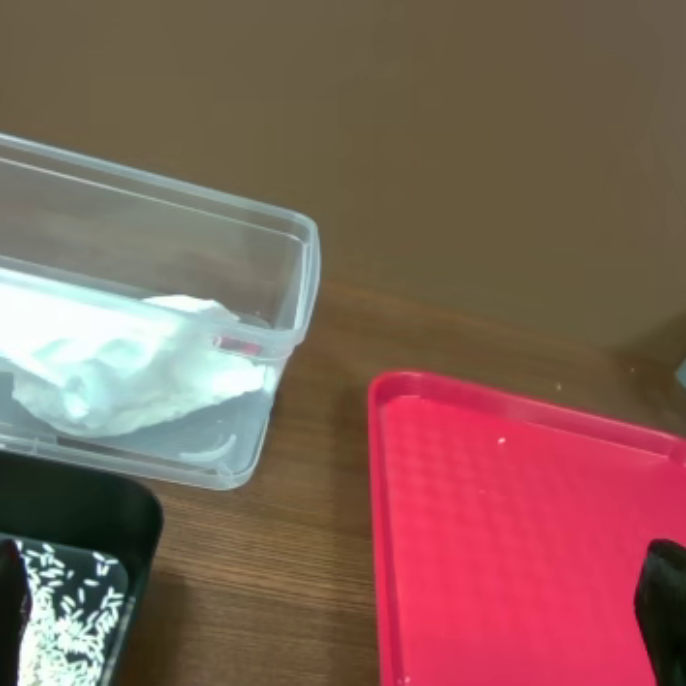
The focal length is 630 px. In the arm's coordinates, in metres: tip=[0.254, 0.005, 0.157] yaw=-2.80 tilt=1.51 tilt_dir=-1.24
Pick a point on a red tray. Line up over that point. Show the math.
Red tray: pixel (528, 491)
Going straight down, the gripper lands: below the image
Gap right in the image ≈ 0.177 m
Gap up in the image ≈ 0.249 m
Image right, in the arm's axes = (cos(yaw), sin(yaw)) = (cos(-2.80), sin(-2.80)) = (-0.942, -0.335)
Image up, in the arm's axes = (-sin(yaw), cos(yaw)) = (0.335, -0.942)
Move = gap right * image right + gap up * image up = 0.177 * (-0.942, -0.335) + 0.249 * (0.335, -0.942) = (-0.083, -0.294) m
Target = tip + move = (0.254, 0.005) + (-0.083, -0.294) = (0.171, -0.289) m
Length of the move = sqrt((-0.083)^2 + (-0.294)^2) = 0.305 m
Lined up before the move (within 0.02 m)? 0.305 >= 0.02, so no
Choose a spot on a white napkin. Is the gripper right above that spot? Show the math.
White napkin: pixel (115, 371)
Going straight down, the gripper lands: below the image
Gap right in the image ≈ -0.086 m
Gap up in the image ≈ 0.210 m
Image right, in the arm's axes = (cos(yaw), sin(yaw)) = (cos(-2.80), sin(-2.80)) = (-0.942, -0.335)
Image up, in the arm's axes = (-sin(yaw), cos(yaw)) = (0.335, -0.942)
Move = gap right * image right + gap up * image up = -0.086 * (-0.942, -0.335) + 0.210 * (0.335, -0.942) = (0.151, -0.169) m
Target = tip + move = (0.254, 0.005) + (0.151, -0.169) = (0.405, -0.164) m
Length of the move = sqrt(0.151^2 + (-0.169)^2) = 0.227 m
Lined up (within 0.02 m)? 0.227 >= 0.02, so no
